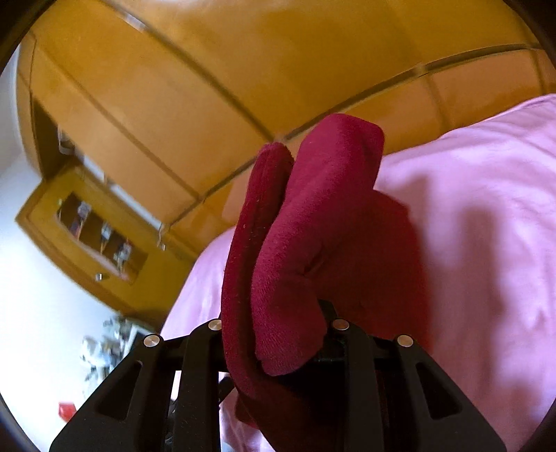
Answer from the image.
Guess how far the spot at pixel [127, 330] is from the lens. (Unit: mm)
The depth is 1511 mm.
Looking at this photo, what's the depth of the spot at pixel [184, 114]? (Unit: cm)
Close to 50 cm.
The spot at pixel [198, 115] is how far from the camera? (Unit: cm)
About 50 cm.
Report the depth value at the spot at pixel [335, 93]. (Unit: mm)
The spot at pixel [335, 93] sits about 386 mm away.
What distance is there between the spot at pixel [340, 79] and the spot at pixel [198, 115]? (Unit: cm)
Approximately 38 cm.
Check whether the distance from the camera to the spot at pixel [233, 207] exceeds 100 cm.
Nope.
